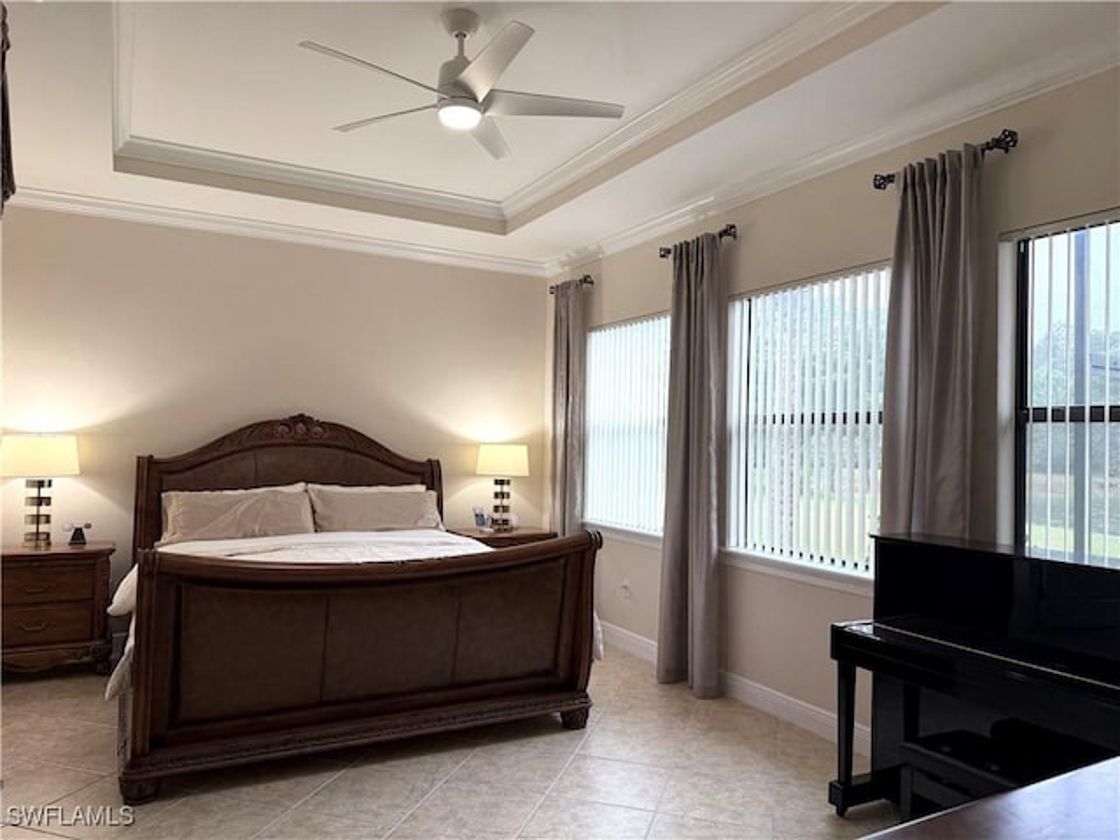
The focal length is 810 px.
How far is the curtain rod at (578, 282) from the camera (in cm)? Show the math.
Endpoints: (548, 289), (594, 279)
Actual span: about 33.5 cm
Apparent span = sqrt((594 - 548)^2 + (289 - 279)^2) = 47 px
Distance = focal length * actual span / apparent span = 810 * 33.5 / 47 = 577.3 cm
